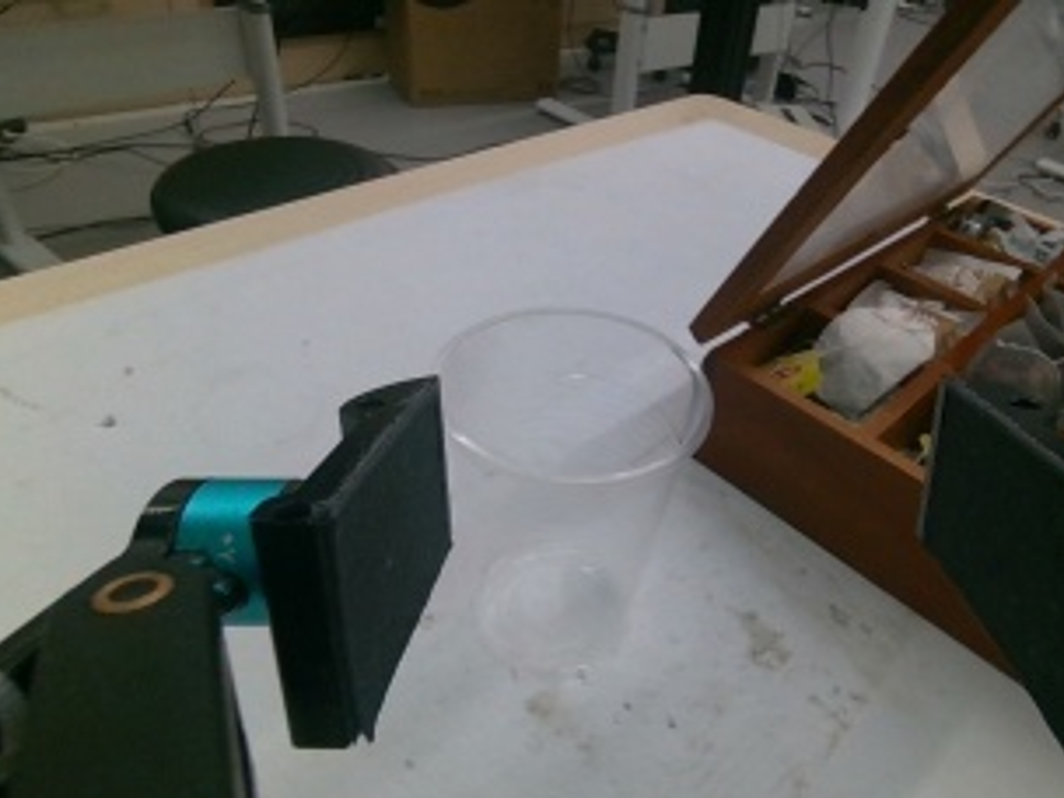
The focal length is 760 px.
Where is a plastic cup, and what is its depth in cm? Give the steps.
Position in the image: (575, 393)
Opposite edges: (570, 311), (593, 661)
Span in pixels = √((593 - 570)² + (661 - 311)²) = 351 px
Real span ≈ 10.5 cm
Distance = focal length · real span / span in pixels = 760 · 10.5 / 351 = 22.7 cm
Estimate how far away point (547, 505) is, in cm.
17.5
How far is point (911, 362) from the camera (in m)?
0.292
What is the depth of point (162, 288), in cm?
36.7
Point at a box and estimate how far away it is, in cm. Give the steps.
Position in the image: (474, 47)
Opposite edges: (390, 52), (558, 52)
Span in pixels = 558 - 390 = 168 px
Real span ≈ 54.6 cm
Distance = focal length · real span / span in pixels = 760 · 54.6 / 168 = 247.0 cm
